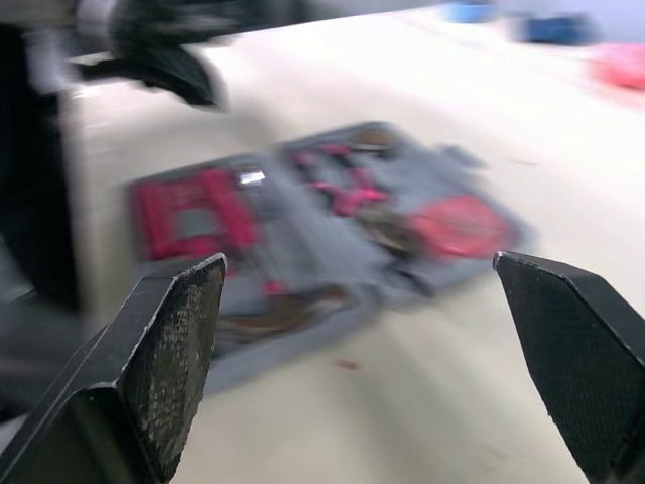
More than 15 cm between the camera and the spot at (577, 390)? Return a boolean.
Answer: false
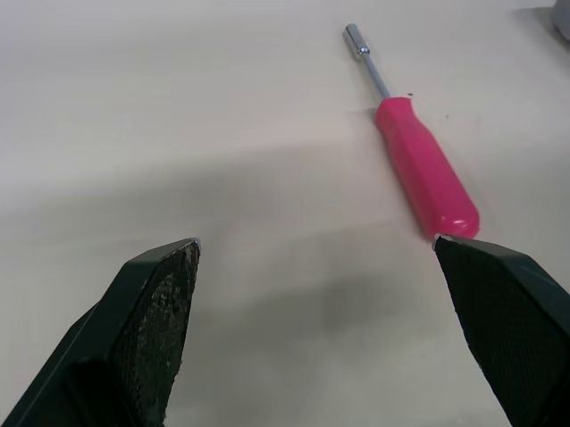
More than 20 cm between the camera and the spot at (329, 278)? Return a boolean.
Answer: false
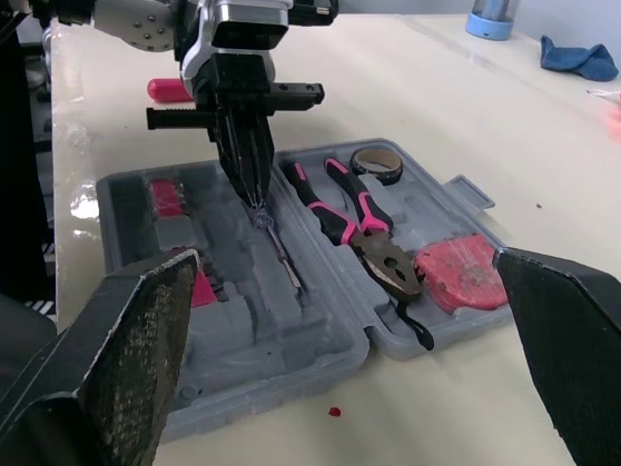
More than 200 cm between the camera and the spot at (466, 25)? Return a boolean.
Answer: false
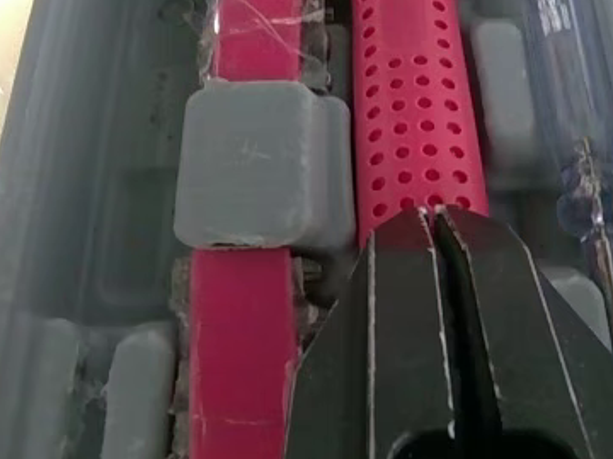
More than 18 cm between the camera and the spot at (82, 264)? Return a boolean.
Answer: false
